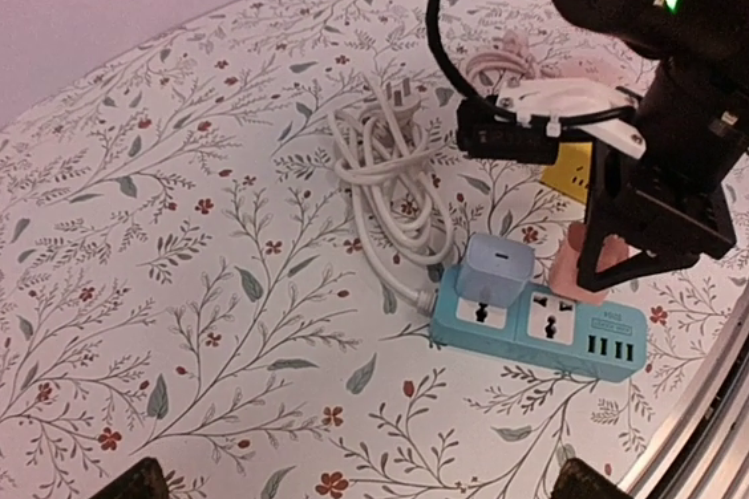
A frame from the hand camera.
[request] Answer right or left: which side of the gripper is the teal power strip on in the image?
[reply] Right.
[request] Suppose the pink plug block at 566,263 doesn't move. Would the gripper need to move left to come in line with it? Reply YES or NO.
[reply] NO.
